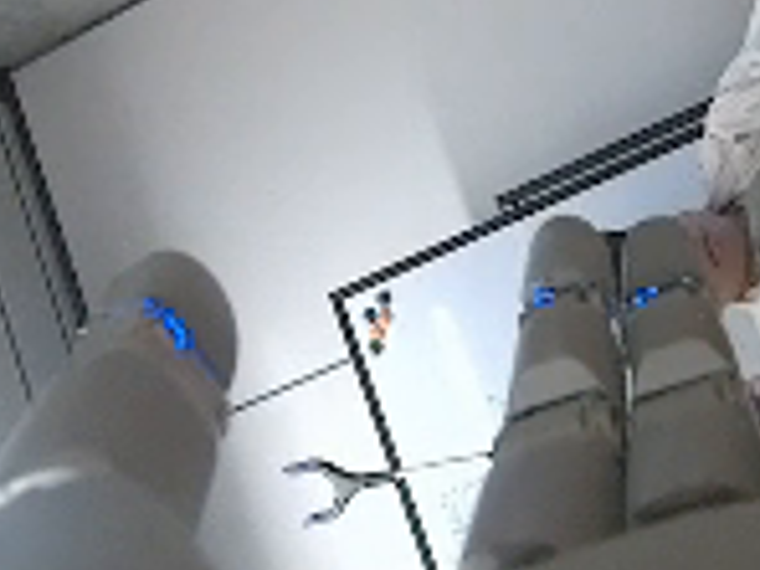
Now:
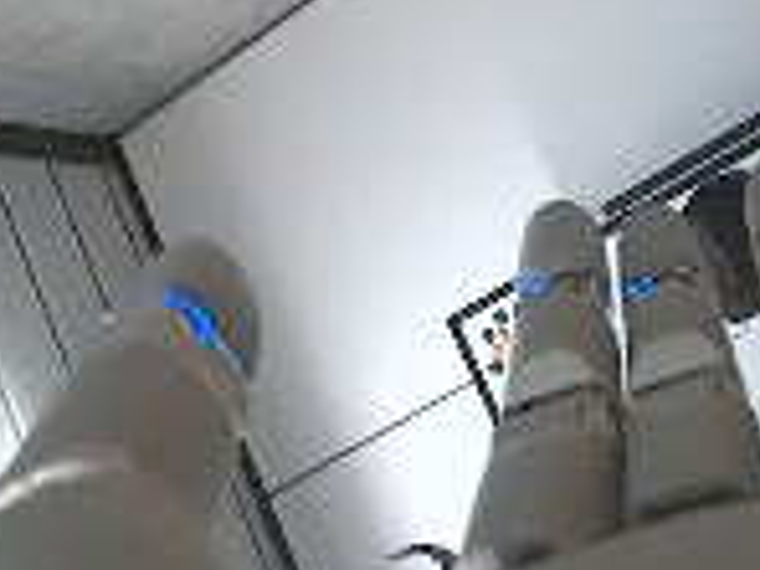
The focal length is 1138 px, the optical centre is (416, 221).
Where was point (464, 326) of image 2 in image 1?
[349, 301]
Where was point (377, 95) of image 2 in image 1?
[283, 59]
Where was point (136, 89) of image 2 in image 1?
[32, 24]
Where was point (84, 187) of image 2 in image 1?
out of view
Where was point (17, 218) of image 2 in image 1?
out of view
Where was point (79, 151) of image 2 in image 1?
out of view
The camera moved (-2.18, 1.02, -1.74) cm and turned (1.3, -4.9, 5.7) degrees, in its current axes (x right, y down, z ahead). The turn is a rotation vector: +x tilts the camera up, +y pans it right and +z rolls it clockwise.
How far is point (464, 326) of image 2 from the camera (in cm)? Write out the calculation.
Same point in image 1: (349, 301)
Lens distortion: small, but non-square pixels can throw off triangulation
Depth by eye ≈ 212.0 cm
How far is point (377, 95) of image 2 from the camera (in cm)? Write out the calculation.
Same point in image 1: (283, 59)
Lens distortion: small, but non-square pixels can throw off triangulation
Depth by eye ≈ 261.2 cm
